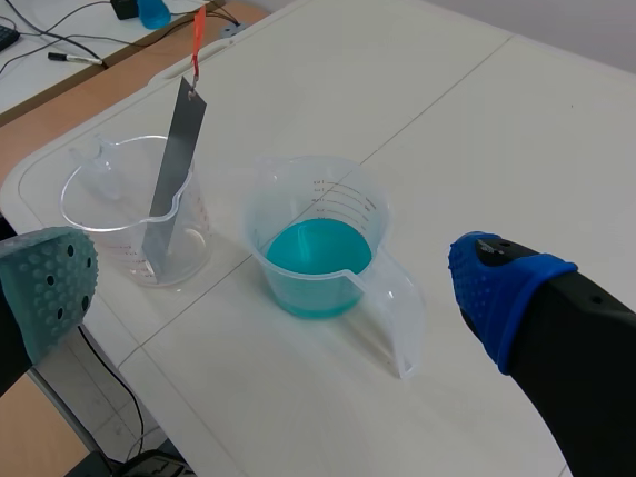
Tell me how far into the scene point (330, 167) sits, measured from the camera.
29.9 centimeters
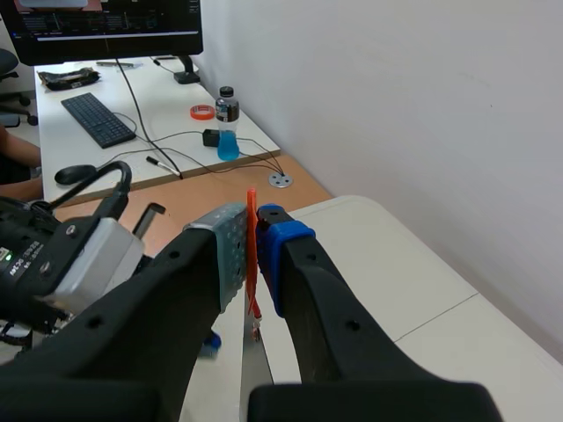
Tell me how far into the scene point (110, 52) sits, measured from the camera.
118.2 centimeters
